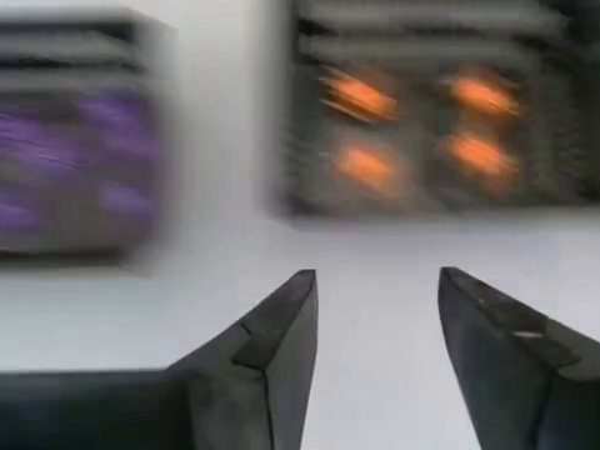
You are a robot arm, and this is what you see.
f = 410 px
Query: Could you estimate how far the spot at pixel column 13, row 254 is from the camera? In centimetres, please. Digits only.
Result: 22.0
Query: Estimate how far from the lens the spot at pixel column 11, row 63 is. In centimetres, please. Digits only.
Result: 21.0
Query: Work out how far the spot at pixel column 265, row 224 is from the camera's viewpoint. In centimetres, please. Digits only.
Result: 22.2
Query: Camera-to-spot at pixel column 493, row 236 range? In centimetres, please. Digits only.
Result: 21.3
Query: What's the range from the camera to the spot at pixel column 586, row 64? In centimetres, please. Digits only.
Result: 20.0
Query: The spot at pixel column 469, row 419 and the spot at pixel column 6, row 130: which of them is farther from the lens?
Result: spot at pixel column 6, row 130
